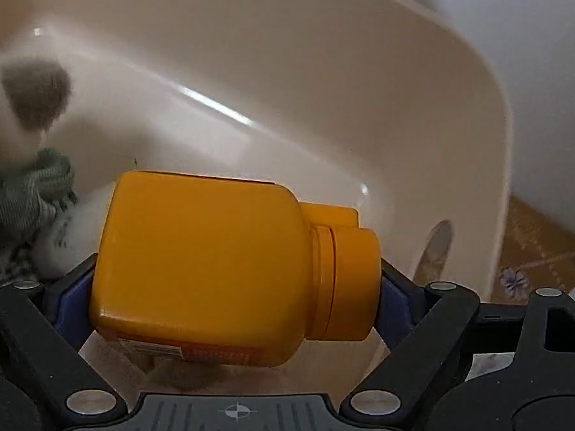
1. The orange bottle at pixel (x=209, y=269) stays where it is. Does the beige plastic bin at pixel (x=216, y=51) need to move up or down in the image to get there?
down
2. I'm curious, is the orange bottle at pixel (x=209, y=269) wider than 3 in?
No.
3. If the robot picked up the beige plastic bin at pixel (x=216, y=51) and set it down at the orange bottle at pixel (x=209, y=269), would the object move farther from the camera or closer to the camera?
closer
